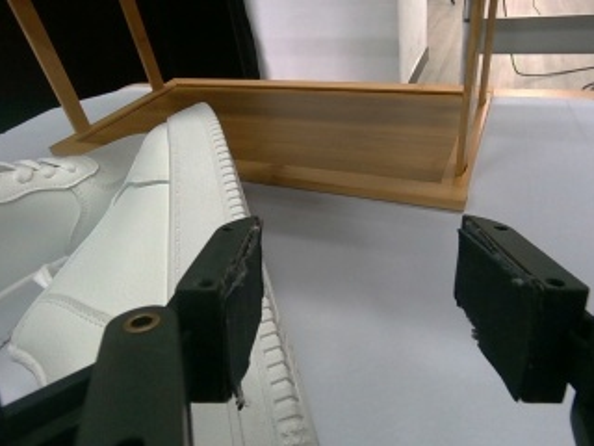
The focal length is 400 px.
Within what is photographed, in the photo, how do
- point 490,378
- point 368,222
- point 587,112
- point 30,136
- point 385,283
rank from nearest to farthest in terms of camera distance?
point 490,378, point 385,283, point 368,222, point 587,112, point 30,136

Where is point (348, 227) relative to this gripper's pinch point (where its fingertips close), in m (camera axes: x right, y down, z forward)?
(0.022, -0.005, 0.188)

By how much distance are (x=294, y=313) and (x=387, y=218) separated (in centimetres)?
10.5

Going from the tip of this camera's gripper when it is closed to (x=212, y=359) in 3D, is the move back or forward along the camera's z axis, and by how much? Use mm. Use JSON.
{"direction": "back", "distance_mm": 36}

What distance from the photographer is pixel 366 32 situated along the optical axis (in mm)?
1724

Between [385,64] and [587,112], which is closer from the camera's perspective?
[587,112]

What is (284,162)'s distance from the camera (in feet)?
1.25

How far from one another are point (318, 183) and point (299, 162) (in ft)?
0.16

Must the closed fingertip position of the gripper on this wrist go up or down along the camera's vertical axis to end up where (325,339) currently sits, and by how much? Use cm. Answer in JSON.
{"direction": "down", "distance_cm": 5.7}

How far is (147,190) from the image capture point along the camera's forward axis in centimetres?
20.1

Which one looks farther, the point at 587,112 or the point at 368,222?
the point at 587,112

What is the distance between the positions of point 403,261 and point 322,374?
9.5 centimetres

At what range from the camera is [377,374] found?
20.5cm

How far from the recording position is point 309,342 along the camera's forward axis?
22.8 cm

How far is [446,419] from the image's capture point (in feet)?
0.60

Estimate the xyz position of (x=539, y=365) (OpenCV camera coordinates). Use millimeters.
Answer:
(43, 25, 68)

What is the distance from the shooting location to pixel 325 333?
23.0cm

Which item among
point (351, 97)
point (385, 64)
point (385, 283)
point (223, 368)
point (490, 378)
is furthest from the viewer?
point (385, 64)

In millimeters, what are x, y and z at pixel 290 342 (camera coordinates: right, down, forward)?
(-3, 68, 230)

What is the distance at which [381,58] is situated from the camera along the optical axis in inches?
69.75

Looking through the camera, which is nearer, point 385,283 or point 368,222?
point 385,283

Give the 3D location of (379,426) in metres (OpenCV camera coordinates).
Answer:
(0.039, 0.095, 0.185)

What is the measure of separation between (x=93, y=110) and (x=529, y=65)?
2.19 metres

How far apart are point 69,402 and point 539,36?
1.89m

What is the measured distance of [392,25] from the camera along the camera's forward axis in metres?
1.67

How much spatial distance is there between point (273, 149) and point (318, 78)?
5.430 ft

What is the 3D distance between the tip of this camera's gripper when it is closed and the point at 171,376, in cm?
6.6
